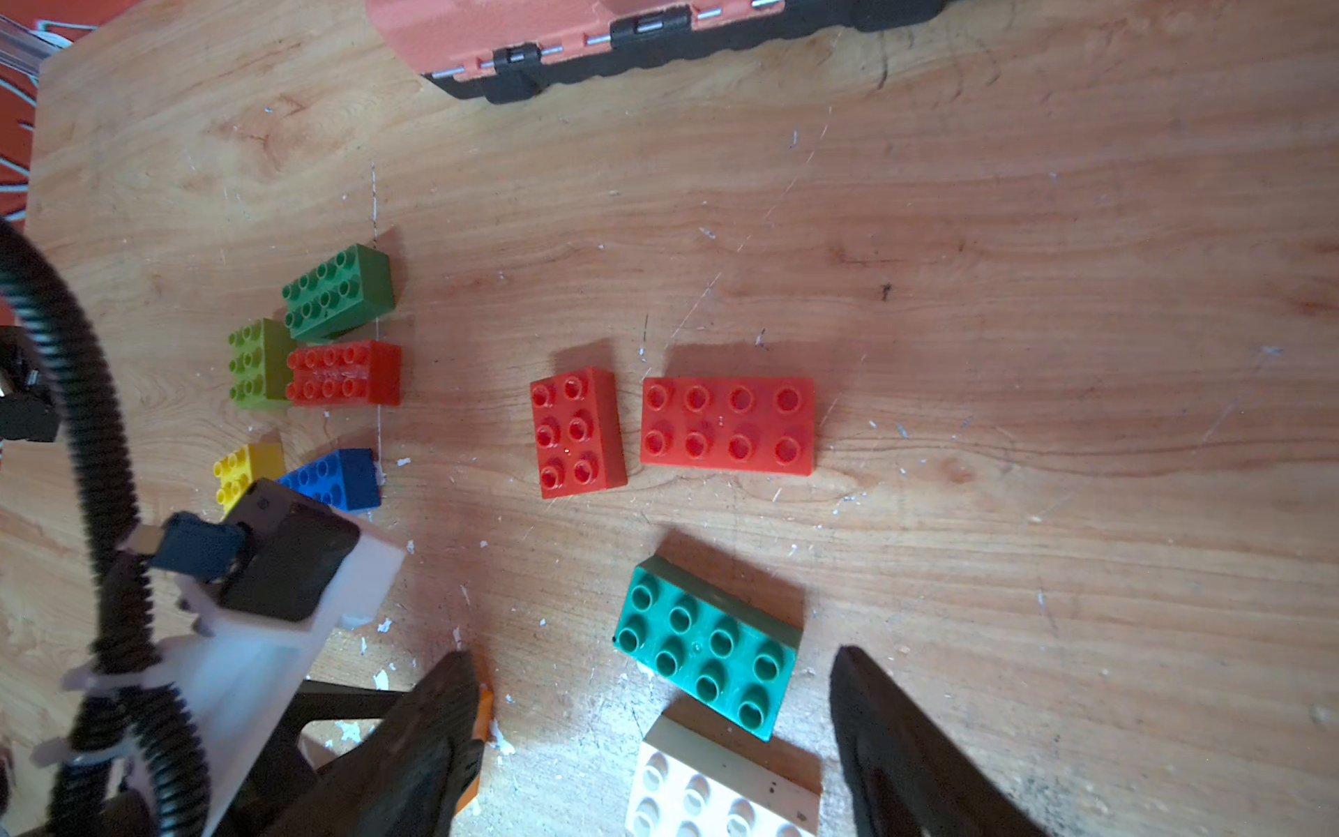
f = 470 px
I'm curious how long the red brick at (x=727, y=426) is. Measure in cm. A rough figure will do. approx. 6 cm
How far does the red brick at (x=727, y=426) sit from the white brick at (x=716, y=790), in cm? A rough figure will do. approx. 12 cm
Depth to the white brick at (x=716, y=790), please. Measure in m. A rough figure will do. approx. 0.16 m
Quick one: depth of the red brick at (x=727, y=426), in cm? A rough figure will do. approx. 17 cm
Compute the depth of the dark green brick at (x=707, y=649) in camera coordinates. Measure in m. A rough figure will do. approx. 0.17 m
